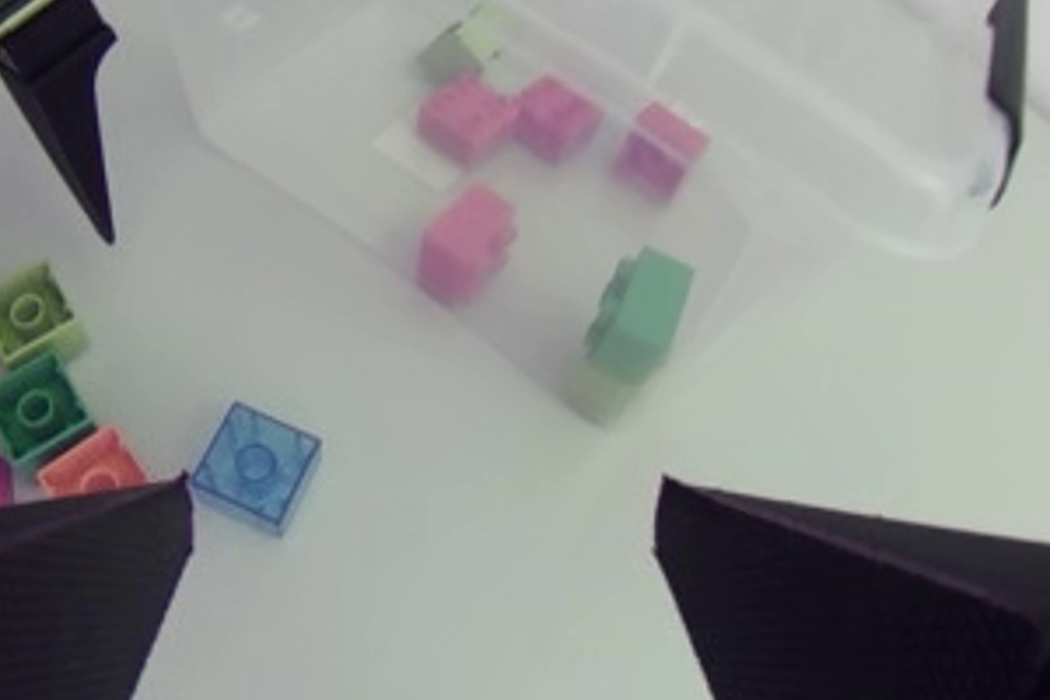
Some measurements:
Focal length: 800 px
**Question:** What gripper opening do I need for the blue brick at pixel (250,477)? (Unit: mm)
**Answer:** 32

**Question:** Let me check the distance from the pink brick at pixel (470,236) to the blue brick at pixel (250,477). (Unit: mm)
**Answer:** 105

